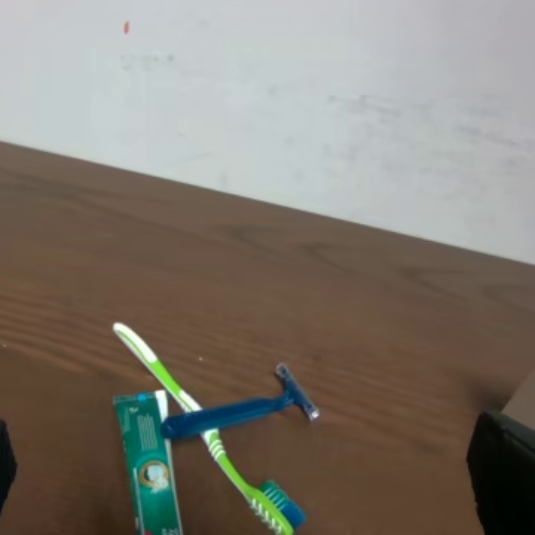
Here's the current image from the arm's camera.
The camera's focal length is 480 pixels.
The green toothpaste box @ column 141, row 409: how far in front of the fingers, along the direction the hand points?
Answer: Roughly 15.4 centimeters ahead of the tips.
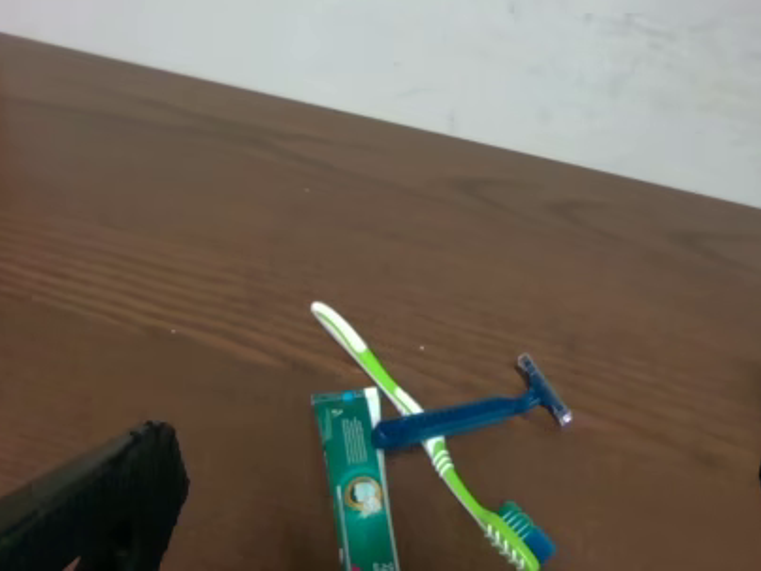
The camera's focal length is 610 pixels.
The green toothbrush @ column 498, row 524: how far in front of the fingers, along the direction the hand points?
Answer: Roughly 10.8 centimeters ahead of the tips.
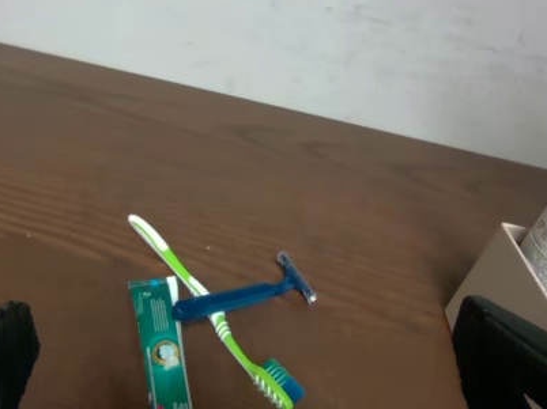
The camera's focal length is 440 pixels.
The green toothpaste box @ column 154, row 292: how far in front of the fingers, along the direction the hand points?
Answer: Roughly 15.5 centimeters ahead of the tips.
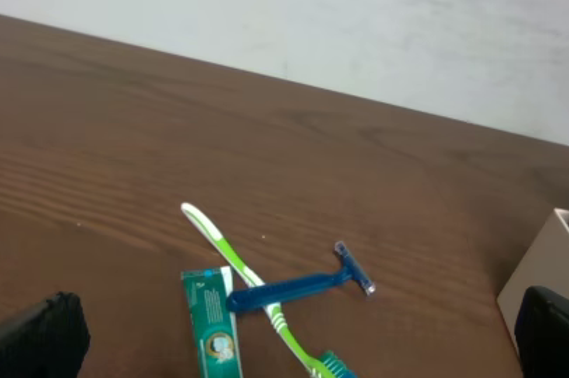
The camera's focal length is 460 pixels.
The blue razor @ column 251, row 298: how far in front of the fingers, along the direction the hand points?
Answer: Roughly 14.5 centimeters ahead of the tips.
